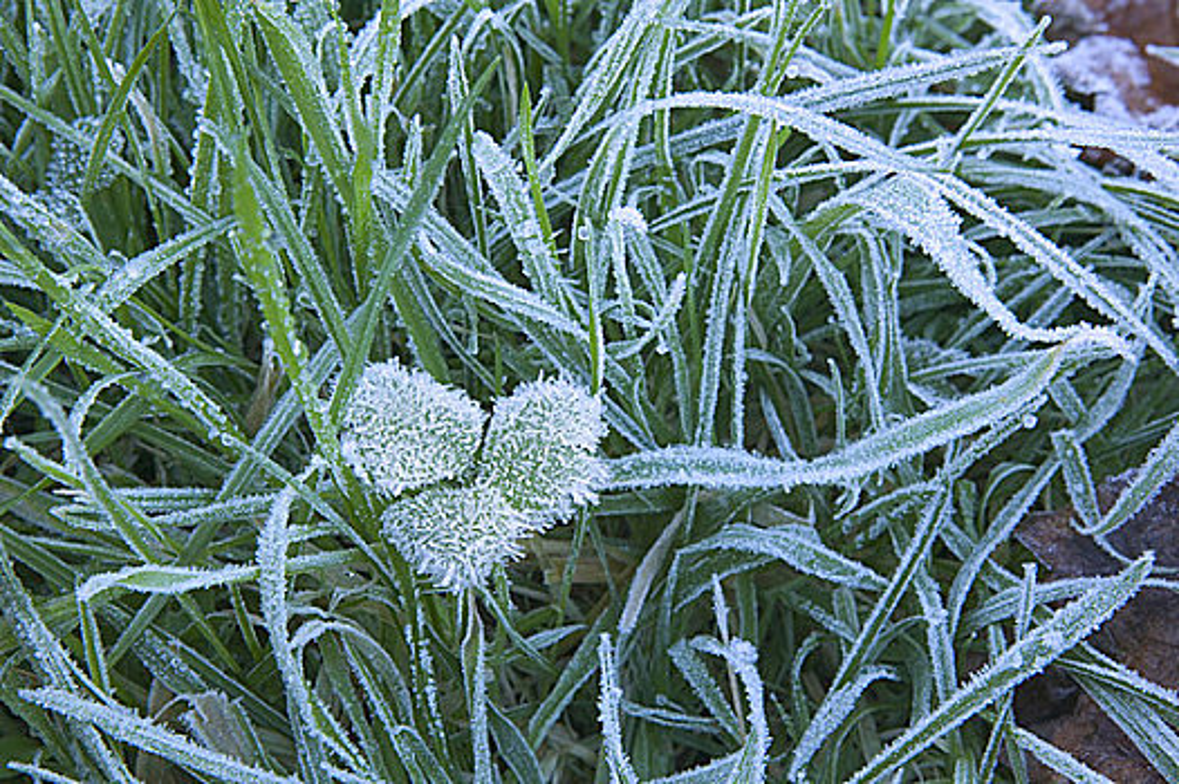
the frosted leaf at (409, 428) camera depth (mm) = 202
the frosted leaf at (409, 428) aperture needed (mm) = 15
